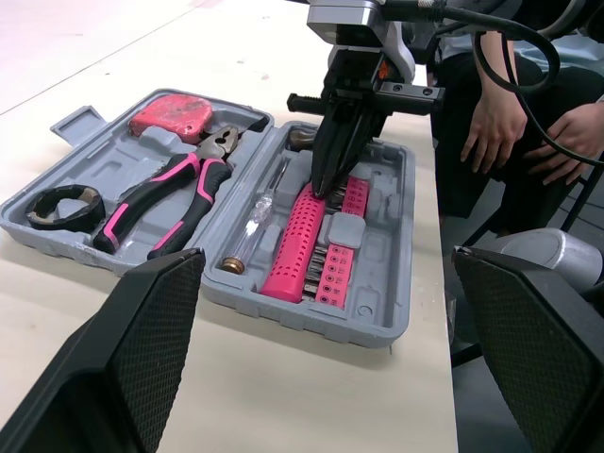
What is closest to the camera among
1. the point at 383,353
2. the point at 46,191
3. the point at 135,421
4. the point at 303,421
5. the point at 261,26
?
the point at 135,421

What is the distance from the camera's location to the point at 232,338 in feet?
0.671

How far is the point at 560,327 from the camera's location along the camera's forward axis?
2.46 inches

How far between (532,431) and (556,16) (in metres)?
0.313

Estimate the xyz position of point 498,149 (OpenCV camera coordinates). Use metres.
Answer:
(0.415, -0.160, 0.752)

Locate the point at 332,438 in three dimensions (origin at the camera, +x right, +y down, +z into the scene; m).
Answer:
(0.017, 0.099, 0.174)

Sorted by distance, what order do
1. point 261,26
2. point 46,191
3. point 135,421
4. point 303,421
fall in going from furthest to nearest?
point 261,26 > point 46,191 > point 303,421 > point 135,421

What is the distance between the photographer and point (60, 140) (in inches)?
12.66

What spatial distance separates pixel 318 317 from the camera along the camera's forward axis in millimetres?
195

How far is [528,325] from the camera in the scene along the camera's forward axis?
70 millimetres

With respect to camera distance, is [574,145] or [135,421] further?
[574,145]

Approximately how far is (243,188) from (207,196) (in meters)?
0.027

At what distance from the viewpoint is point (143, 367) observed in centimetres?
6.6

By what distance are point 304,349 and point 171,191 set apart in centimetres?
14.9

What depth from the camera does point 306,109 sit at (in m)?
0.288

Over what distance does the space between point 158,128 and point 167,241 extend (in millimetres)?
131

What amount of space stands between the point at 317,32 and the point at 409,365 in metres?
0.204

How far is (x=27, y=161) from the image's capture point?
29.6 cm

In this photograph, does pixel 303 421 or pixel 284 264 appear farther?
pixel 284 264

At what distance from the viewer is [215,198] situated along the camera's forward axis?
0.262 meters

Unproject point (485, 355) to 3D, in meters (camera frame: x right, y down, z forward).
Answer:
(0.045, 0.030, 0.088)

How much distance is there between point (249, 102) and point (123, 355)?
1.253ft

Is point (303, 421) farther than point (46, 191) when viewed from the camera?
No
